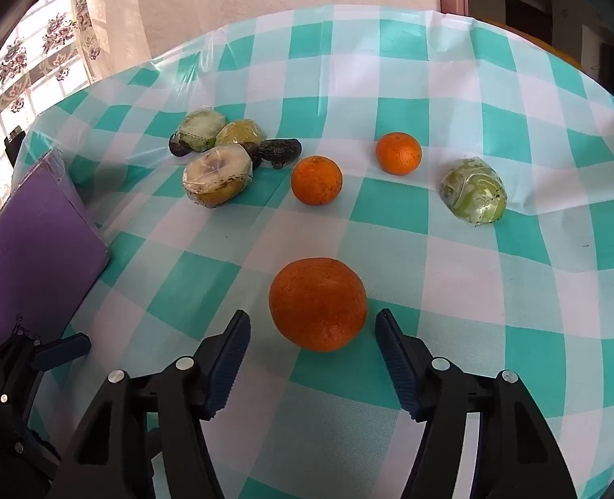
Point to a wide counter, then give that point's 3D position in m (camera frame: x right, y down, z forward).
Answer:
(453,268), at (0.090, 0.012, 0.134)

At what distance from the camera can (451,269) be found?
13.4 centimetres

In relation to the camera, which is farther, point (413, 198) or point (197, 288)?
point (413, 198)

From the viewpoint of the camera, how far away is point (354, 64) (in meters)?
0.226

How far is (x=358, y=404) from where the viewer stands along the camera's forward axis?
0.093 metres

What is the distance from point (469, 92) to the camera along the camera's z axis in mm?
178

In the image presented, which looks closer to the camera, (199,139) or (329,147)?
(329,147)

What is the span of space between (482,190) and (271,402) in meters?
0.188

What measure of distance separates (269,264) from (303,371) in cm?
6.9

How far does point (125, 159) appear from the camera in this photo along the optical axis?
281 mm

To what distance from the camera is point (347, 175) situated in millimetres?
208

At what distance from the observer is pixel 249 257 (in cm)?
15.8

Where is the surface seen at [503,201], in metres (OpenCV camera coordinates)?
(0.150, -0.038, 0.145)

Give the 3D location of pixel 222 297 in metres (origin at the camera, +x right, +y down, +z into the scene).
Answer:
(-0.050, 0.028, 0.139)

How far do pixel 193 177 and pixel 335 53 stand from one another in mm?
218

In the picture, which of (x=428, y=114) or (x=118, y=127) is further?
(x=118, y=127)

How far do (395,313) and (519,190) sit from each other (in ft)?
0.600

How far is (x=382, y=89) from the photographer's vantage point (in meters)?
0.224
